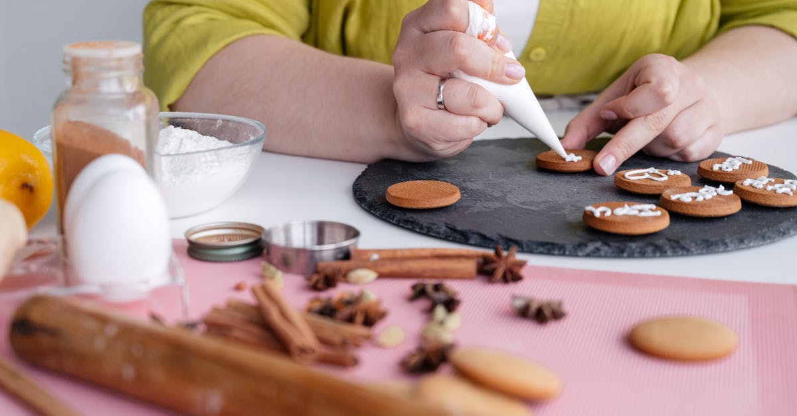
width of the glass jar seen at (101,111)? Give it in cm.
I'd estimate 5.2 cm.
To grasp the white egg seen at (119,231), what opening width is needed? Give it in cm.
Probably around 4.8 cm.
Checking: how far is the glass bowl seen at (196,166) from my camera right now? Give it in cm.
Approximately 70.5 cm.
So how long's the glass bowl seen at (196,166)? Give it in cm.
I'd say 12.2 cm.
Figure out the length of the plain round cookie seen at (506,373). Give it in cm.
Best guess, 4.8 cm.
What depth would a depth sensor at the camera report for the white egg seen at (119,231)? Give it in cm.
Close to 54.4 cm.
